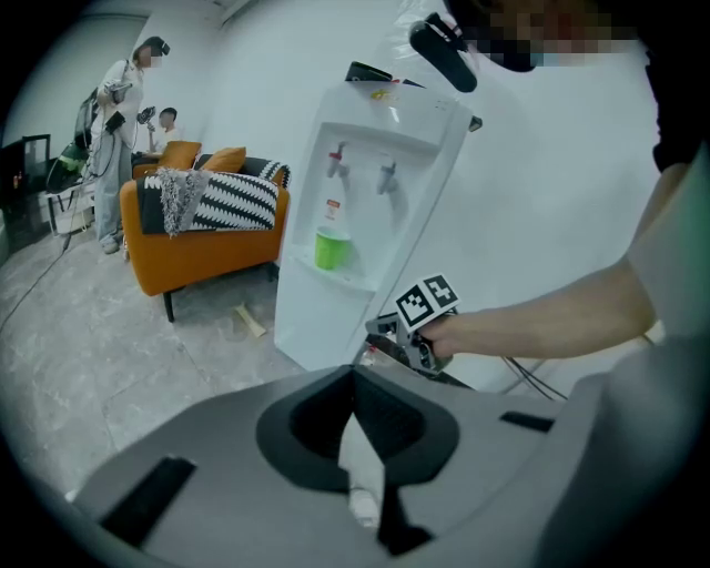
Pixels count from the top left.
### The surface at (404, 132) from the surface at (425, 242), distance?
38.3 cm.

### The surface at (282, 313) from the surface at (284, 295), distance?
7.5 cm.

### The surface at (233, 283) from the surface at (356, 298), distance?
82.4 cm.

